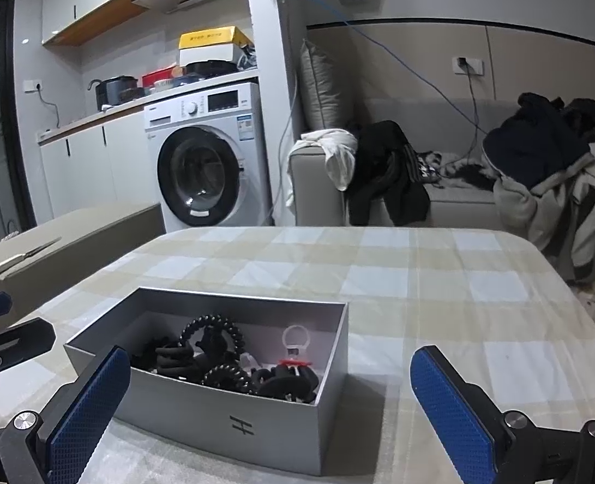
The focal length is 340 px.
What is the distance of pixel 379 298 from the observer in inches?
13.75

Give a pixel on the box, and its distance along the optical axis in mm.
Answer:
[229, 421], 157 mm

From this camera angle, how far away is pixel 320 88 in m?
1.343

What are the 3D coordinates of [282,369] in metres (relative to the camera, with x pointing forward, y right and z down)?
(0.213, -0.009, 0.085)

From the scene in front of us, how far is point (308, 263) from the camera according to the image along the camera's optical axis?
0.450m

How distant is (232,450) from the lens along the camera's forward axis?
168 mm

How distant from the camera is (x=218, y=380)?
0.637ft

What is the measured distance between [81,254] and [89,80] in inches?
96.32

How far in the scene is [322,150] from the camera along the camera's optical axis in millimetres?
1126

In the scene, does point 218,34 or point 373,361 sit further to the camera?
point 218,34

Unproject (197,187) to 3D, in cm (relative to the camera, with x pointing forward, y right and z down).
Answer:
(155.9, -47.9, -26.3)

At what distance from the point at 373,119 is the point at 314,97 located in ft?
1.320

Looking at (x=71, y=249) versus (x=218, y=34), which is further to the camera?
(x=218, y=34)

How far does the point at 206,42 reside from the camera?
4.528ft

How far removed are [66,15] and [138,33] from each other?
23.04 inches

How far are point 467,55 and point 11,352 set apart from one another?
2.010 meters

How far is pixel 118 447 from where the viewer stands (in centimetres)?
17.3
